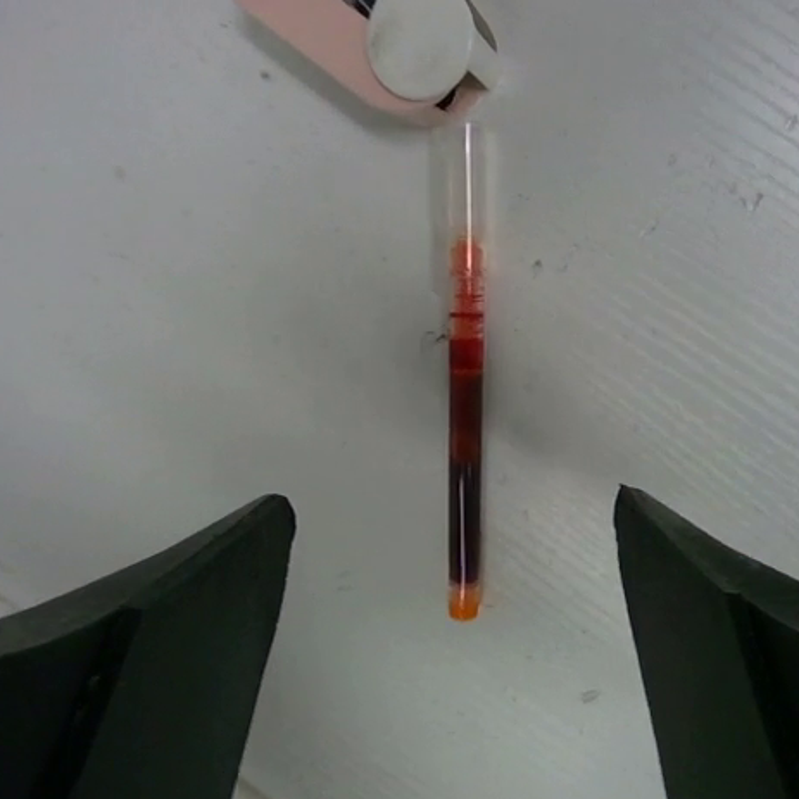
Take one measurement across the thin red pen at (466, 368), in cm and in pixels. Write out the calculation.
Real size ≈ 14.3 cm
Opposite edges: (466, 125), (466, 620)
Size in pixels = 620 - 125 = 495 px
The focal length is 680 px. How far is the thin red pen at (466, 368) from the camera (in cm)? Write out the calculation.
Distance from the camera = focal length * real size / size in pixels = 680 * 14.3 / 495 = 19.6 cm
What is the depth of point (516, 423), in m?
0.197
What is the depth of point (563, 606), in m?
0.207
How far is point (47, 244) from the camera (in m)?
0.217
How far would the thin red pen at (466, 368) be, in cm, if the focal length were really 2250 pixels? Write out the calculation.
Distance from the camera = focal length * real size / size in pixels = 2250 * 14.3 / 495 = 65.0 cm
